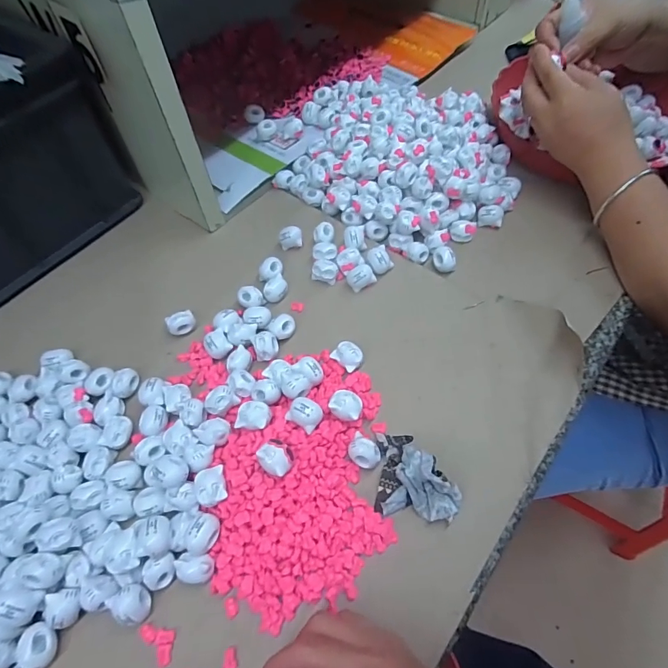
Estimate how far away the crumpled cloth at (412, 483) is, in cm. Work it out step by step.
Edges: (384, 434), (384, 516)
Real size ~ 6.1 cm
Apparent size = 516 - 434 = 82 px
Focal length ~ 420 px
Distance from the camera = focal length * real size / apparent size = 420 * 6.1 / 82 = 31.2 cm
